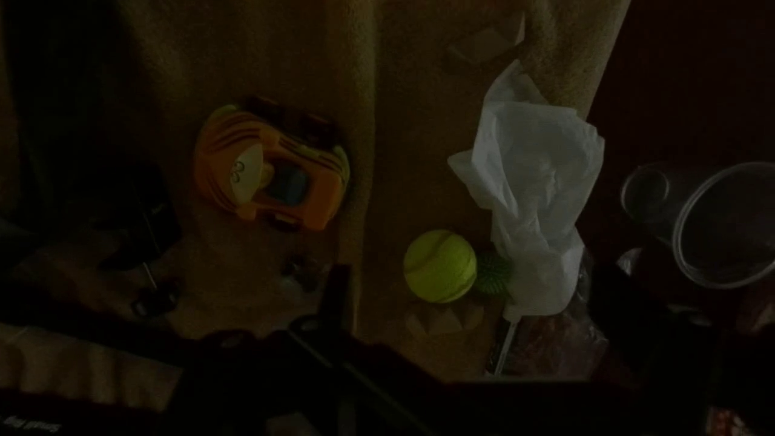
The dark green spiky ball at (493, 274) sits 39 centimetres from the camera.
From where the picture was taken, the orange toy car is about 33 centimetres away.
The span of the yellow-green tennis ball at (439, 266) from edge to edge is 6 centimetres.
Looking through the camera, the yellow-green tennis ball at (439, 266) is about 36 centimetres away.
